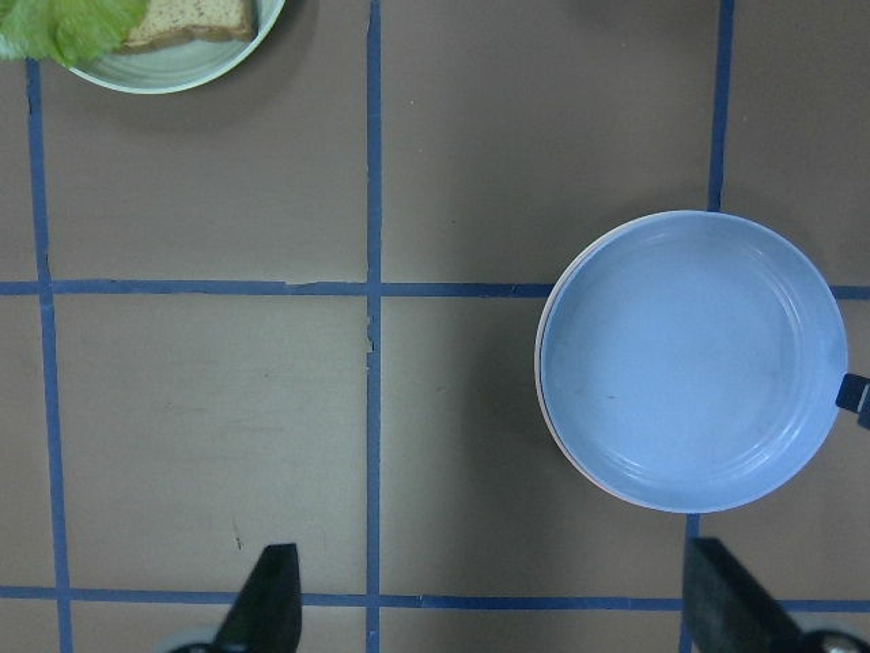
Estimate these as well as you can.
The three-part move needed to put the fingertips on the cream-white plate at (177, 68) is 19cm left, 20cm up and 30cm forward.
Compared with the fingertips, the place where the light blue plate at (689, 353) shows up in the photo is higher.
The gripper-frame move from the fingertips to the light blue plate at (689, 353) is 17cm right, 1cm up and 30cm forward.
